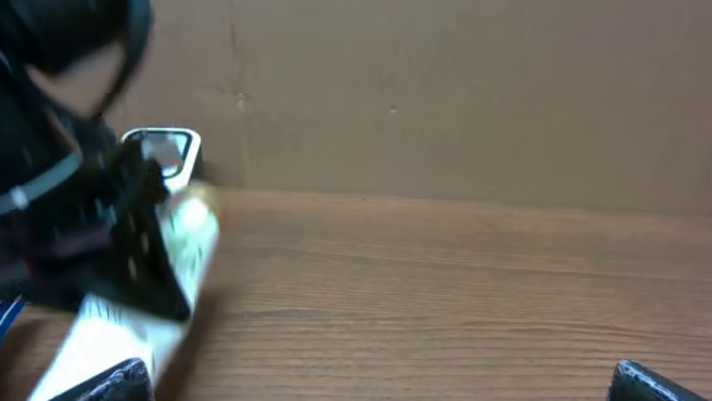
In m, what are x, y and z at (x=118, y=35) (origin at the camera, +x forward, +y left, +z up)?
(0.242, 0.119, 0.082)

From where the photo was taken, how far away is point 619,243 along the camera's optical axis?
1.821 ft

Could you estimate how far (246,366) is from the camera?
0.348 meters

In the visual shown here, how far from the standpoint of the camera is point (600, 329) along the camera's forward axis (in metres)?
0.403

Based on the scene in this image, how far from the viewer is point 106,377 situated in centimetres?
8.4

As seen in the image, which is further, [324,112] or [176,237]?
[324,112]

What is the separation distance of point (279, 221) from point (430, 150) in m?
0.219

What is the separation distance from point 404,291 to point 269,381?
15.8 centimetres

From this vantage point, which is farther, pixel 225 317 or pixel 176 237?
pixel 225 317

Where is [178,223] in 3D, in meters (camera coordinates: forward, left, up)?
(0.354, 0.131, -0.017)

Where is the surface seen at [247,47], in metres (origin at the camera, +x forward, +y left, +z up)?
(0.586, 0.131, 0.187)

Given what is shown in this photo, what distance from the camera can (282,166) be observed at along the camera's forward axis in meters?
0.644

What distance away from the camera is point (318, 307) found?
417mm

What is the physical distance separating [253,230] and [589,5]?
0.470 meters

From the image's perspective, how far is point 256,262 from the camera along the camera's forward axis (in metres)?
0.479

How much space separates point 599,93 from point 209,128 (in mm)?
502

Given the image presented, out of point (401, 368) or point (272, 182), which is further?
point (272, 182)

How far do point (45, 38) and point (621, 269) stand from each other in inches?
21.00

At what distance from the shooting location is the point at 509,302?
0.433m

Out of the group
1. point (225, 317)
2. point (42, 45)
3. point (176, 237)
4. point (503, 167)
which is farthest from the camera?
point (503, 167)

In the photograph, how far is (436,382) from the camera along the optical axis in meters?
0.340

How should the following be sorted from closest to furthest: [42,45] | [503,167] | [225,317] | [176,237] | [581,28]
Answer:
[42,45], [176,237], [225,317], [581,28], [503,167]

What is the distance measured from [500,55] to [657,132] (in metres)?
0.237
